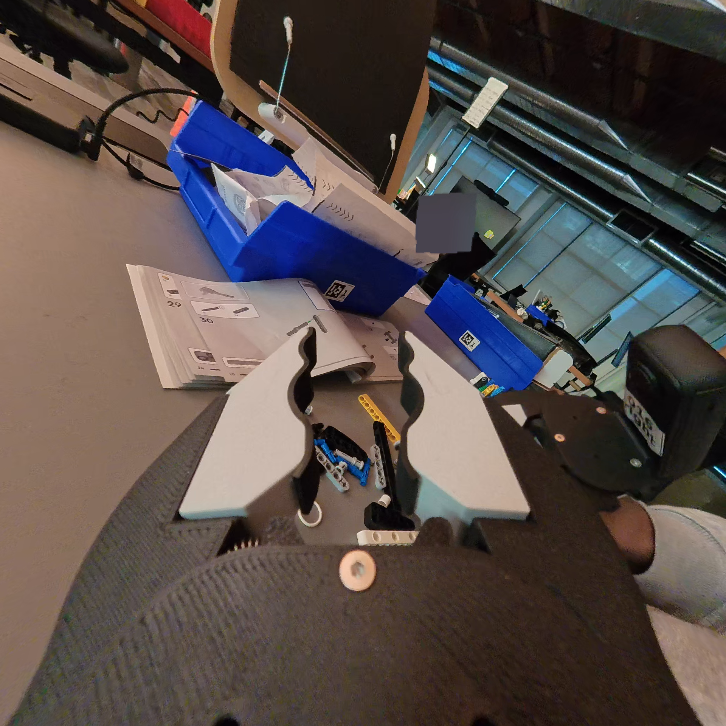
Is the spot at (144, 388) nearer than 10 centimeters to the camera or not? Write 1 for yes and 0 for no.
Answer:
0
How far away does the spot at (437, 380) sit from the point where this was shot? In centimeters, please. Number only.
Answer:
10.1
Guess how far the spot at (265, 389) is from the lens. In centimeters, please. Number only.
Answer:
9.6
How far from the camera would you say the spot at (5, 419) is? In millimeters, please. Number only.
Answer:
129
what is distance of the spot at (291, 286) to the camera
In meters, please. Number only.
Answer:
0.320
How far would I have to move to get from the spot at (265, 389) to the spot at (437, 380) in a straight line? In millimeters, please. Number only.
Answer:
56
